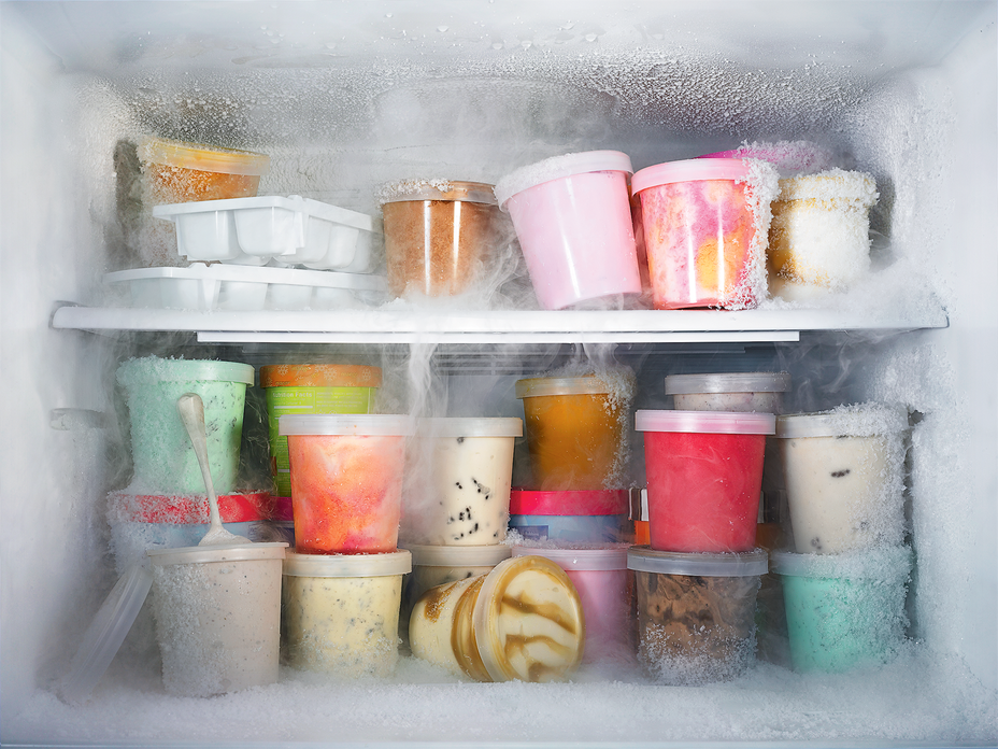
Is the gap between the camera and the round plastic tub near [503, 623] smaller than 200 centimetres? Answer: yes
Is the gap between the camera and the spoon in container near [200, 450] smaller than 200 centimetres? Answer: yes
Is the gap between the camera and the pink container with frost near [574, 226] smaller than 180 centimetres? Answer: yes
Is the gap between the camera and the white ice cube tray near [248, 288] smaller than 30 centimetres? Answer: no
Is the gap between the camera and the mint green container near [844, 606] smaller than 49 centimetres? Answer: no
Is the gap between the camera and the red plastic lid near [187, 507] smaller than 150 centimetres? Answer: yes
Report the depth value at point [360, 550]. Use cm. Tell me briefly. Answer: Somewhere near 76.0 centimetres.
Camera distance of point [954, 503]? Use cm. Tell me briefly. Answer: Looks like 73.2 centimetres.
